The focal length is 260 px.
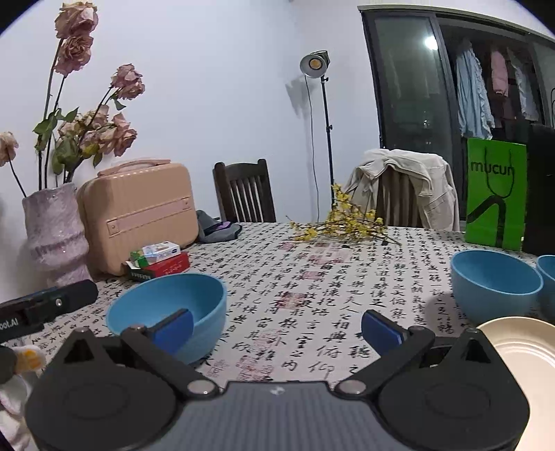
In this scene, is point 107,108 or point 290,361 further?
point 107,108

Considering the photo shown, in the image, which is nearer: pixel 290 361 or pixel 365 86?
pixel 290 361

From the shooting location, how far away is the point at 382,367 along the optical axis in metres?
0.06

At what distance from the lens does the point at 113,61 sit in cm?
54.2

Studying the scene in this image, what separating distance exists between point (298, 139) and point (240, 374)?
188.2 cm

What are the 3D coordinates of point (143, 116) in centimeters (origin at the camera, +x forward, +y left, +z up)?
(70.6, 46.2, 45.9)

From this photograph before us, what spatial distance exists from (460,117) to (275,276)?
2.83 m

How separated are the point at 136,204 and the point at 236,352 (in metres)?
0.45

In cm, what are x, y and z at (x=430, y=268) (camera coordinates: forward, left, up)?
(45.4, -30.4, -3.5)

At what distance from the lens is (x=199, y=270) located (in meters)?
0.55

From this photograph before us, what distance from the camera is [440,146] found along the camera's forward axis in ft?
5.58

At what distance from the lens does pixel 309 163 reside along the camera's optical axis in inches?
78.19

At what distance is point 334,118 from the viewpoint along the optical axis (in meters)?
1.73

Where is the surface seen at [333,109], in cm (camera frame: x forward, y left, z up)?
(170.9, -41.3, 106.0)

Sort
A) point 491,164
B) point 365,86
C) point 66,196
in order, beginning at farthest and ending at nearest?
point 365,86, point 491,164, point 66,196

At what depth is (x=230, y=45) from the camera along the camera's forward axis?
40.57 inches

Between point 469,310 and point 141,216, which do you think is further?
point 141,216

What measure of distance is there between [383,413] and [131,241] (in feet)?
2.04

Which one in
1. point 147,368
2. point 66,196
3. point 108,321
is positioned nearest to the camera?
point 147,368

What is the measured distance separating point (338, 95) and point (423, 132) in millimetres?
775

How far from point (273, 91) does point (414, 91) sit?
3.931 ft

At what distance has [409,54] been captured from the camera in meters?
1.50

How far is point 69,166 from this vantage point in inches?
13.77
